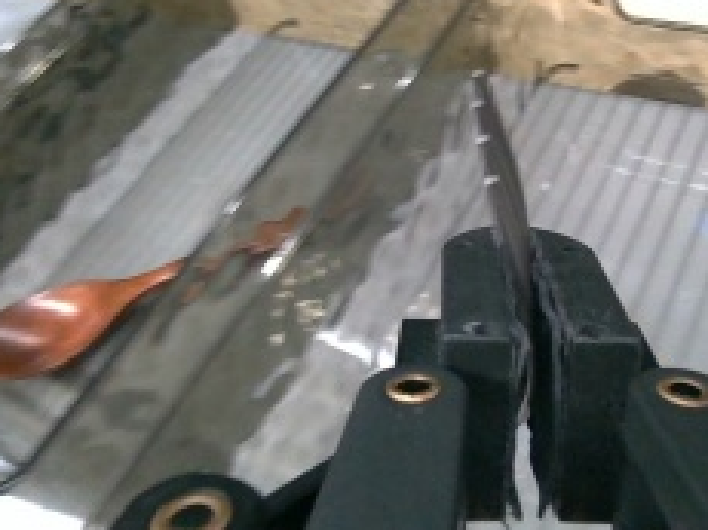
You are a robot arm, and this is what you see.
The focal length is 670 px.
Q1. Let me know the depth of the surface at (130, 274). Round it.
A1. 32 centimeters

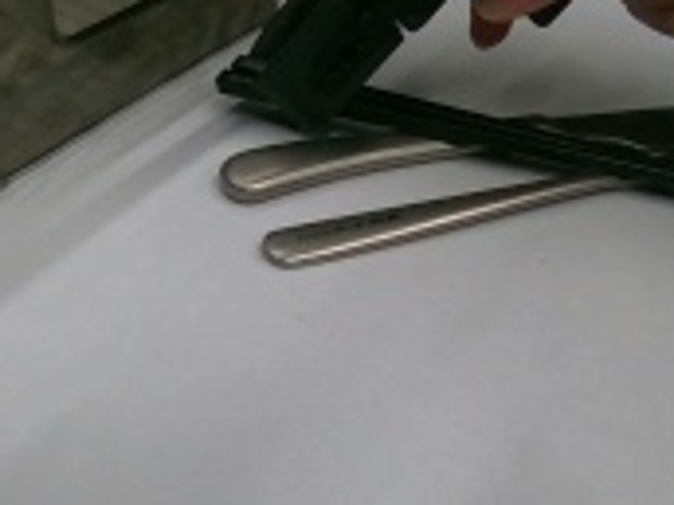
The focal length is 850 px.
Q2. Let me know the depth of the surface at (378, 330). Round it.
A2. 21 centimeters

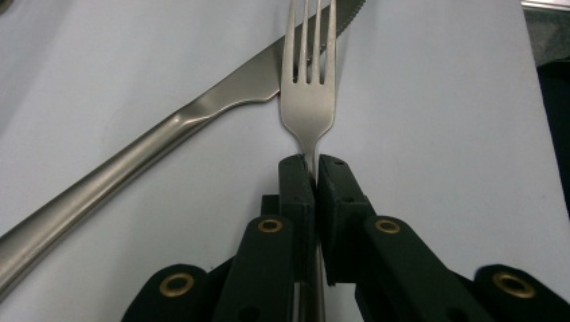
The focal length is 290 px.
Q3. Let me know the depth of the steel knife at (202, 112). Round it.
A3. 12 centimeters

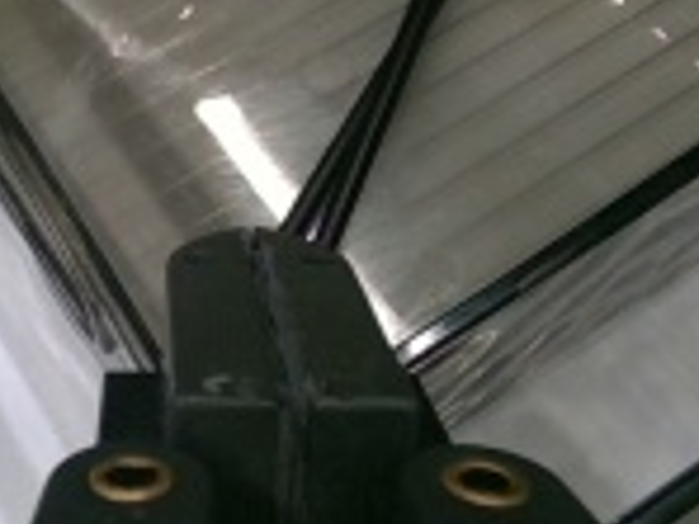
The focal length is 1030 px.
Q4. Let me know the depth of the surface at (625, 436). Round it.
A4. 20 centimeters

